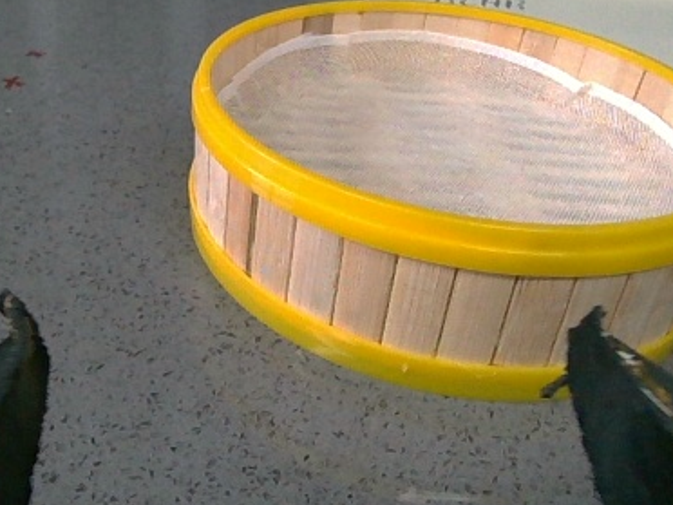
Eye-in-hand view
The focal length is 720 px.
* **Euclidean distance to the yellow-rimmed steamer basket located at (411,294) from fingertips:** 0.127 meters
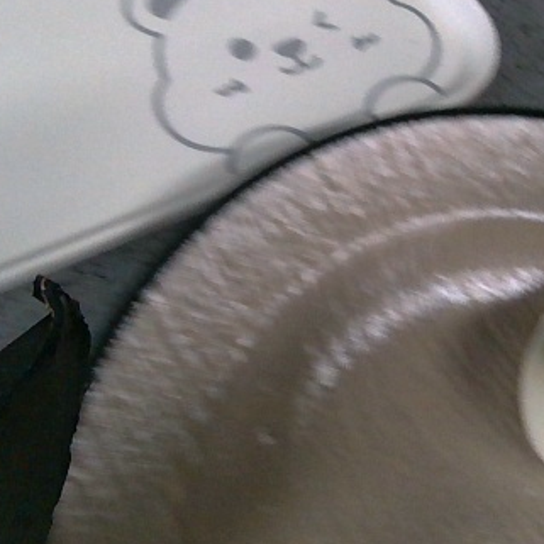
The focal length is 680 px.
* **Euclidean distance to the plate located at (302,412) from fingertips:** 0.072 meters
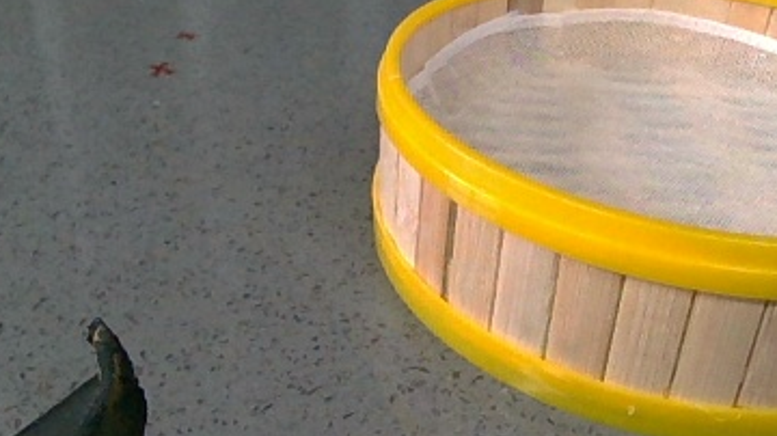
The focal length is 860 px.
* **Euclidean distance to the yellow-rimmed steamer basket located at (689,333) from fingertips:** 0.131 meters
